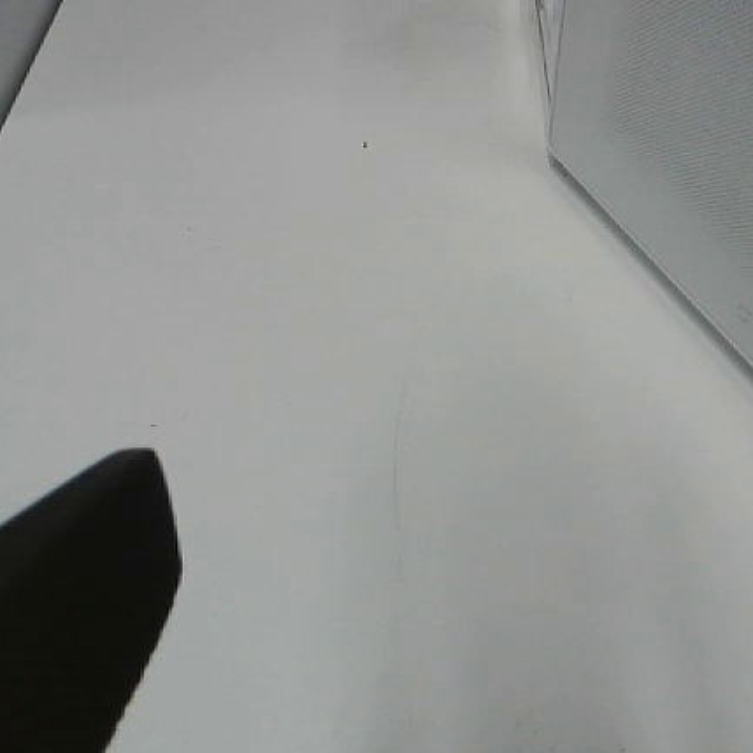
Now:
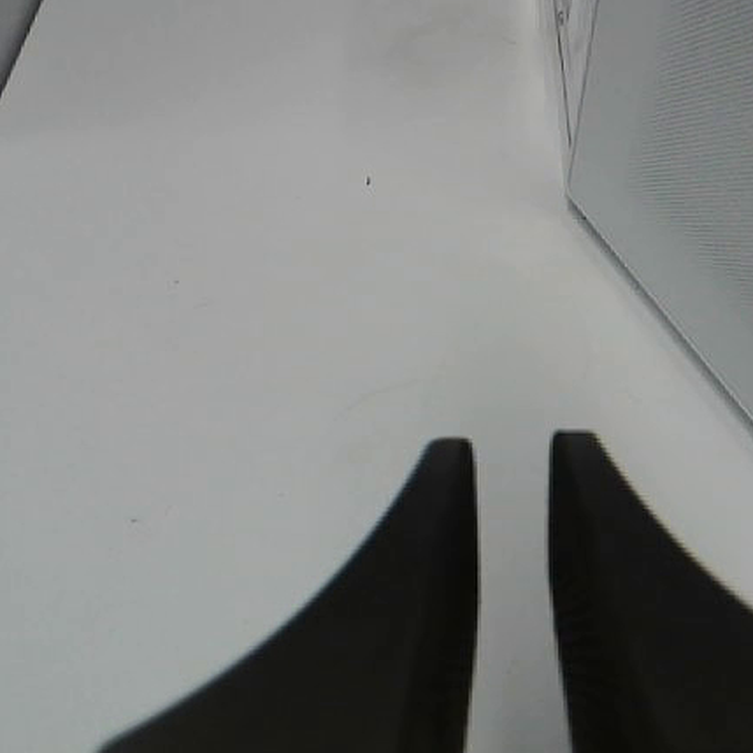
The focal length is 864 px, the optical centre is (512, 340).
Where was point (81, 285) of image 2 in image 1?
[101, 231]
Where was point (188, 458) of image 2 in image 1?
[201, 374]
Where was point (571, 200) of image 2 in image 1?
[554, 158]
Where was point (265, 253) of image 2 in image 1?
[271, 205]
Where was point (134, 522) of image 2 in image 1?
[152, 426]
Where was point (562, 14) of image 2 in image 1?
[541, 0]
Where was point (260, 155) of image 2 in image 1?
[265, 124]
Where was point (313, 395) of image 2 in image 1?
[316, 322]
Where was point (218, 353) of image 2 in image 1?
[228, 287]
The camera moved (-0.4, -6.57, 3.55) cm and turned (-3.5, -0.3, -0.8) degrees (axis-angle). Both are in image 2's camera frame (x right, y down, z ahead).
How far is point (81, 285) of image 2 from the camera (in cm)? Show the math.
In image 1: (101, 231)
Lens distortion: small
Without the rotation = (101, 231) rotated by (3.5, 0.3, 0.8) degrees = (104, 171)
Disparity in y = 171 - 285 = -114 px
Pixels from centre = 171 - 340 = -169 px
Depth = (focal length × move down - pixels from centre × move ahead) / disparity = (864 × (-6.57) - (-169) × 3.55) / (-114) = (-5676.48 - (-599.95)) / (-114) = -5076.53 / (-114) = 44.5 cm
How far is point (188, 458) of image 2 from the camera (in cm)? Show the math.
In image 1: (201, 374)
Lens distortion: small
Without the rotation = (201, 374) rotated by (3.5, 0.3, 0.8) degrees = (206, 317)
Disparity in y = 317 - 458 = -141 px
Pixels from centre = 317 - 340 = -23 px
Depth = (focal length × move down - pixels from centre × move ahead) / disparity = (864 × (-6.57) - (-23) × 3.55) / (-141) = (-5676.48 - (-81.65)) / (-141) = -5594.83 / (-141) = 39.7 cm
